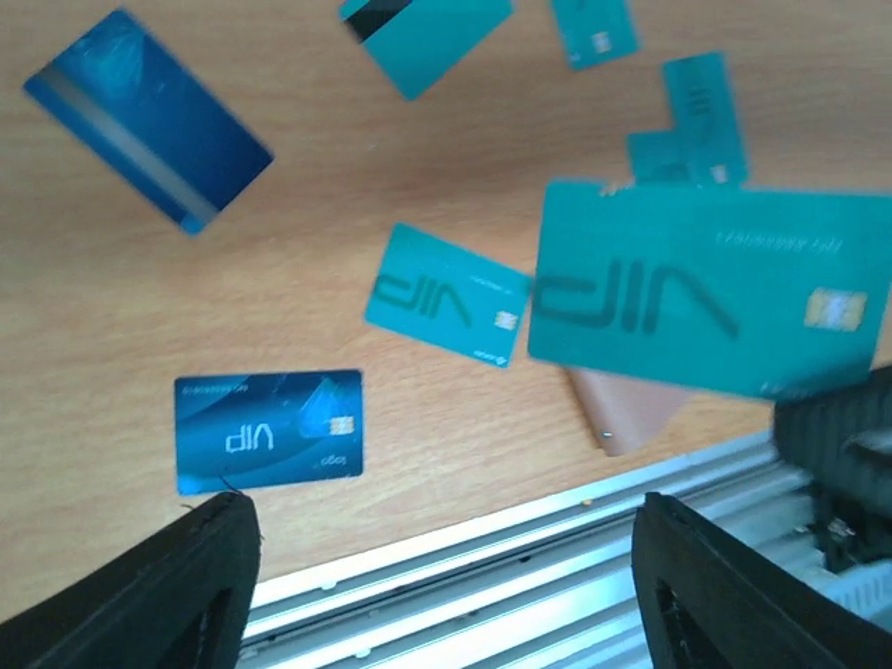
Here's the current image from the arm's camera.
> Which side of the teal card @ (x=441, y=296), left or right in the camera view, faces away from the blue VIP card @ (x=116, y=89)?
right
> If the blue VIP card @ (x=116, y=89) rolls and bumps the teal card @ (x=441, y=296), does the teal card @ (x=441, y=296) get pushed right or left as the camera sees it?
right
